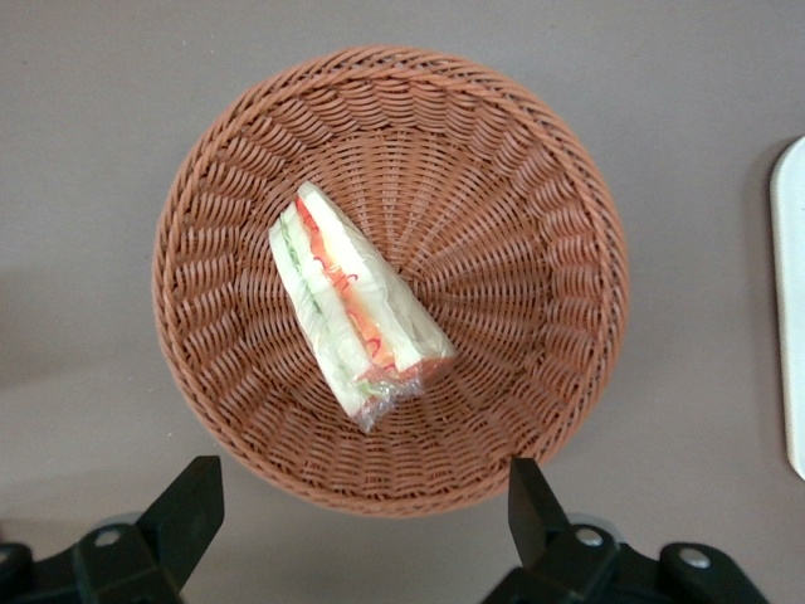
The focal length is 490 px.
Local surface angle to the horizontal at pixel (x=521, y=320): 4°
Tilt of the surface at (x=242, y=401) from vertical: 31°
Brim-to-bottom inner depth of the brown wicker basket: 46 mm
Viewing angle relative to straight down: 11°
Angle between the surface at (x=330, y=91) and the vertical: 23°
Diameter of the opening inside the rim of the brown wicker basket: 273 mm
